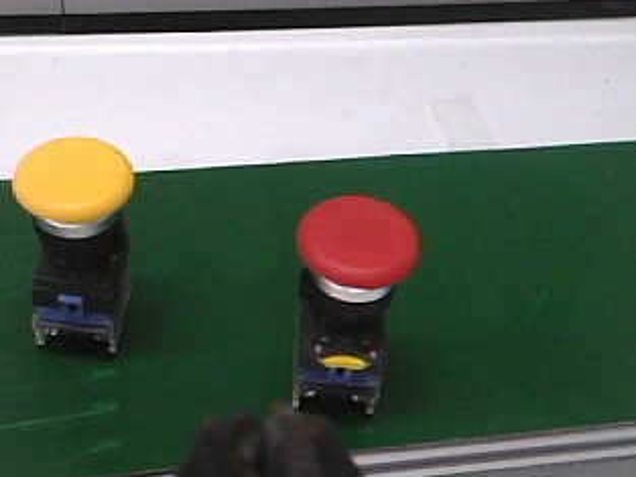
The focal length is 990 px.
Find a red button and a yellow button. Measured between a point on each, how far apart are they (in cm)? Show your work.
Red button: at (356, 240), depth: about 30.7 cm
Yellow button: at (72, 179), depth: about 31.2 cm
Difference in the image plane: about 9.1 cm
Depth difference = 31.2 - 30.7 = 0.5 cm
Distance = sqrt(difference in the image plane^2 + depth difference^2) = sqrt(9.1^2 + 0.5^2) = 9.1 cm
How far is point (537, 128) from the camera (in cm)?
57.6
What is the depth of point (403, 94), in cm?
59.0
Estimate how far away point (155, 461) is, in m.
0.331
